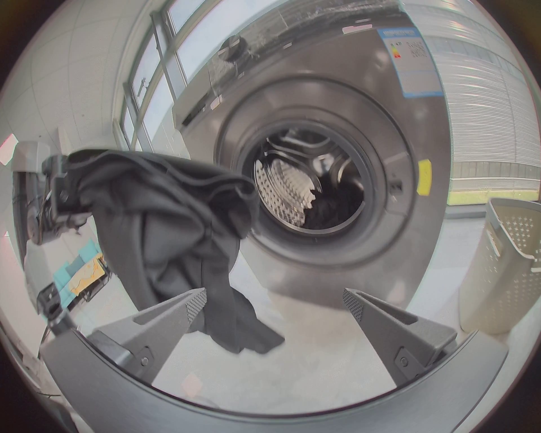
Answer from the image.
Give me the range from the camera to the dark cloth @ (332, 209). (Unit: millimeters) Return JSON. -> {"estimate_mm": 419}
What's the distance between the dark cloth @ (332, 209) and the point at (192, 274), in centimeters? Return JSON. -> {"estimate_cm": 39.6}
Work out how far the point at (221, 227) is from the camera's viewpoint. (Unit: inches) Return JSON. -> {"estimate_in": 5.7}
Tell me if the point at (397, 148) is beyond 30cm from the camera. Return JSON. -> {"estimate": false}
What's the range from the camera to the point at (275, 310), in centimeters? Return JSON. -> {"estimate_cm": 54.8}
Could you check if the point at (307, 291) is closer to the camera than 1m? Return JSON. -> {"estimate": true}
